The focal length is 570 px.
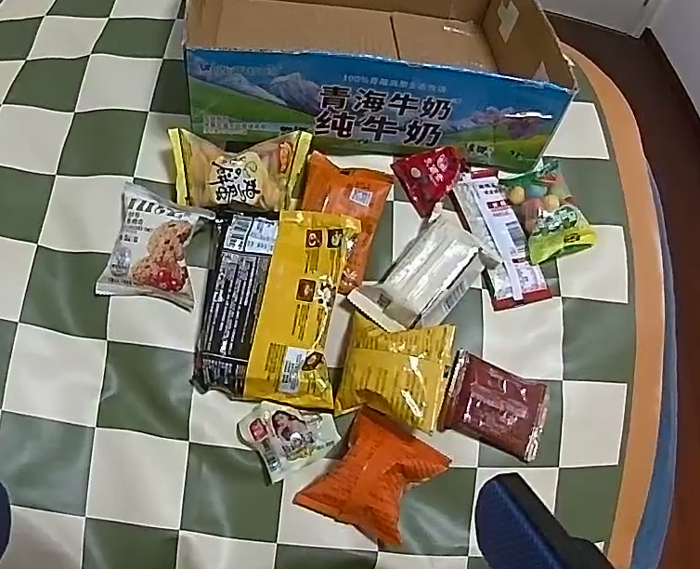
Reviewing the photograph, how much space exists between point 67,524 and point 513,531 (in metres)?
0.382

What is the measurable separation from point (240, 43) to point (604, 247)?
1.379 ft

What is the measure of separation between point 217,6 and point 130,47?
10.4 cm

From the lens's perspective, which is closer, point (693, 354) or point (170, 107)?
point (170, 107)

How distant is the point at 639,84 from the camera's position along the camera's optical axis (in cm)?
201.9

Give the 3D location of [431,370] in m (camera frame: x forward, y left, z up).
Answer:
(0.435, -0.064, -0.065)

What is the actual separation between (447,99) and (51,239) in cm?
34.8

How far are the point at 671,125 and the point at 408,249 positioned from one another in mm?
2030

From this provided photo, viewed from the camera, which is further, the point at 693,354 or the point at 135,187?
the point at 693,354

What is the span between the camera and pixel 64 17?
0.517 metres

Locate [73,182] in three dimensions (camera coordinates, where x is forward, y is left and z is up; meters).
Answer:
(0.449, 0.236, 0.091)

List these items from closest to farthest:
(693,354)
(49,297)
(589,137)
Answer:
(49,297) < (589,137) < (693,354)

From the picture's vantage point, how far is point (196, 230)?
1.493ft

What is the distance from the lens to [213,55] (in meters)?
0.390

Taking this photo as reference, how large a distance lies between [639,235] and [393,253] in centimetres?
26.6

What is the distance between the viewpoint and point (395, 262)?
471 mm

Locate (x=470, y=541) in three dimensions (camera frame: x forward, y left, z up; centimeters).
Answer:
(42.4, -10.4, -20.3)

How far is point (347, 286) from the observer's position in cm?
46.6

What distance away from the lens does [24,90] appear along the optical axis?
18.29 inches

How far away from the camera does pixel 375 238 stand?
1.602ft

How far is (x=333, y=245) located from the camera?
45.9cm

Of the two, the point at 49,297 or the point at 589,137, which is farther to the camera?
the point at 589,137

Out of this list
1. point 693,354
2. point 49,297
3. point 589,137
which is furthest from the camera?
point 693,354
